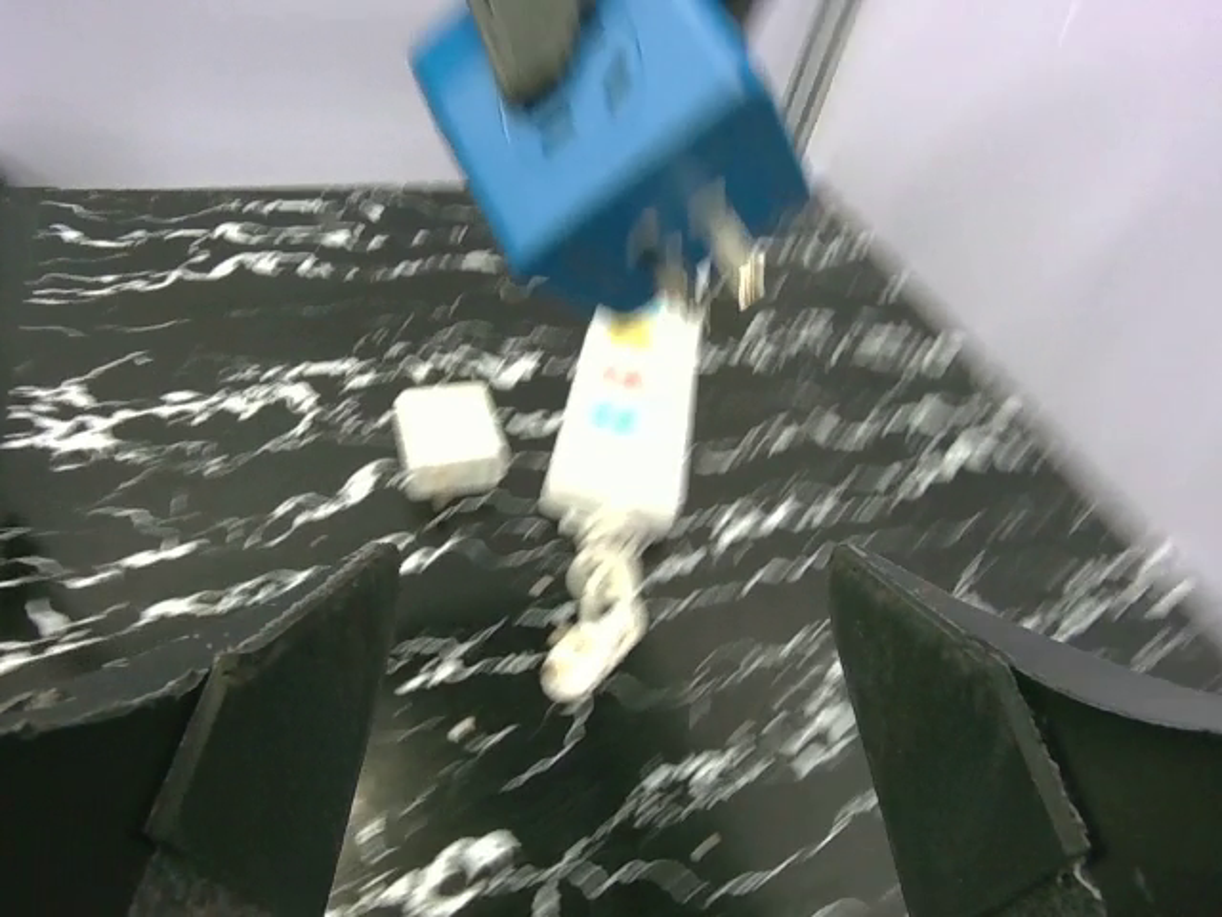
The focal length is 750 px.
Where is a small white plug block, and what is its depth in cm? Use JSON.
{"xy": [451, 444], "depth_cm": 42.8}
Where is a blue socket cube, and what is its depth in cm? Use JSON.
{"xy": [587, 176], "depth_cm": 13.9}
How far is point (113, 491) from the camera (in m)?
0.40
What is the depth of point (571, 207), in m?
0.14
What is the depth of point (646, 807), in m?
0.35
